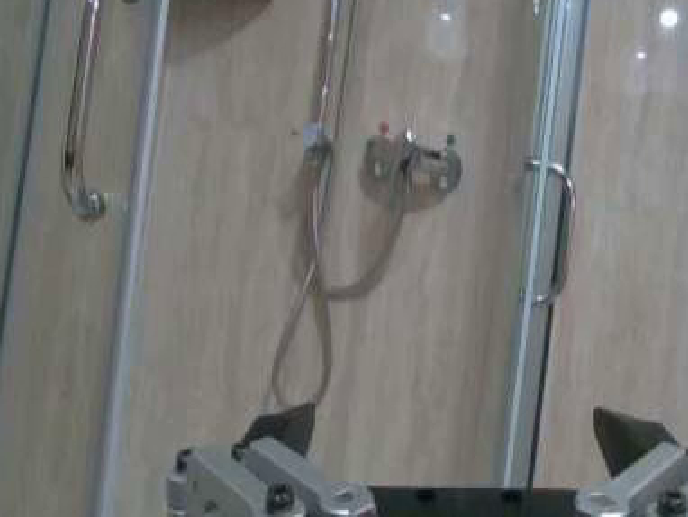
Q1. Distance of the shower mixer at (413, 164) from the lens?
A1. The camera depth at the shower mixer at (413, 164) is 1.163 m.

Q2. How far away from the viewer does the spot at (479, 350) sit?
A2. The camera depth at the spot at (479, 350) is 1.160 m.

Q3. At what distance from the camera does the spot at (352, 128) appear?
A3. The range from the camera to the spot at (352, 128) is 1.227 m.

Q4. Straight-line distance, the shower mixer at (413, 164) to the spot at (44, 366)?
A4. Measured point to point, the shower mixer at (413, 164) and the spot at (44, 366) are 0.709 m apart.

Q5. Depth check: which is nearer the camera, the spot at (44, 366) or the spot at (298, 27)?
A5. In the comparison between the spot at (44, 366) and the spot at (298, 27), the closer to the camera is the spot at (44, 366).

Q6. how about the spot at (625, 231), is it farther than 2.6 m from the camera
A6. nope

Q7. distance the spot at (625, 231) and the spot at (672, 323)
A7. Measured in 3D, the distance from the spot at (625, 231) to the spot at (672, 323) is 0.166 m.

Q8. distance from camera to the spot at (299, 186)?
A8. In this image, the depth of the spot at (299, 186) is roughly 1.242 m.

